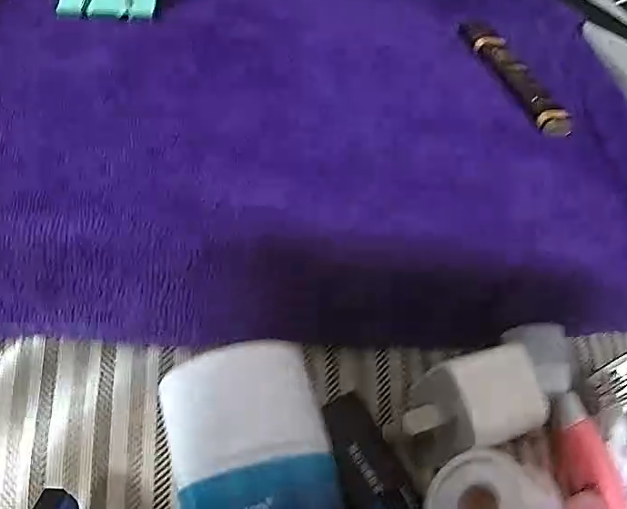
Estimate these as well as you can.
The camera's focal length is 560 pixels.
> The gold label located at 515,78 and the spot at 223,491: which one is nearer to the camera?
The spot at 223,491.
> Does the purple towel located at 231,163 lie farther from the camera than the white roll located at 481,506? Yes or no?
Yes.
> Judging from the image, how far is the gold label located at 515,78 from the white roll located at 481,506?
22.2 centimeters.
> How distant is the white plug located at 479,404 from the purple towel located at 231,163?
10.8 centimeters.
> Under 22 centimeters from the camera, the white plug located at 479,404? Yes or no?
Yes.
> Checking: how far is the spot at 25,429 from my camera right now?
12.1 centimeters.
